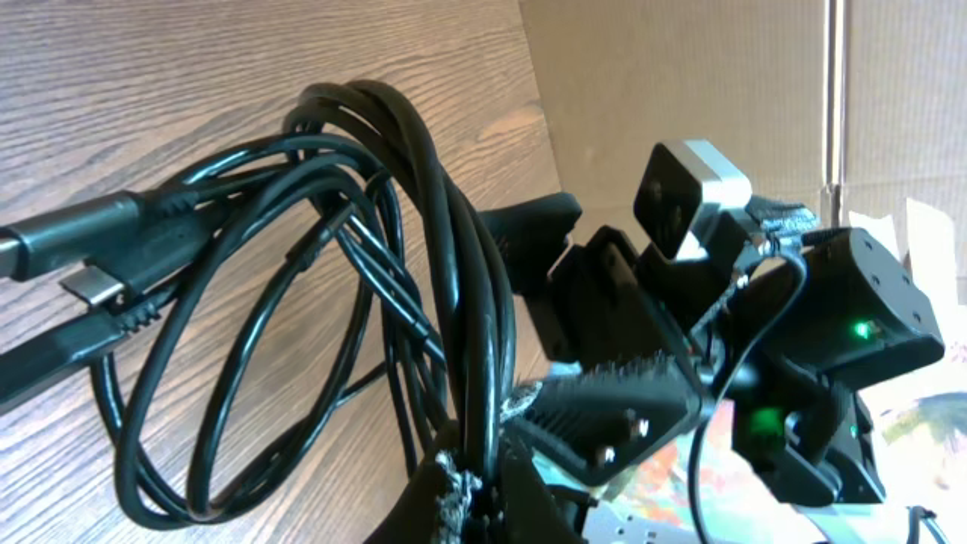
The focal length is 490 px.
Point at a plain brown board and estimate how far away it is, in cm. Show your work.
Position in the image: (659, 68)
Opposite edges: (544, 106), (822, 106)
Apparent span = 822 − 544 = 278 px
Actual span ≈ 42.9 cm
Distance from the camera = focal length × actual span ÷ apparent span = 490 × 42.9 ÷ 278 = 75.6 cm
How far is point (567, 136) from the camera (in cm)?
90.5
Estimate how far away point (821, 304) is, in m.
0.229
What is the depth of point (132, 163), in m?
0.313
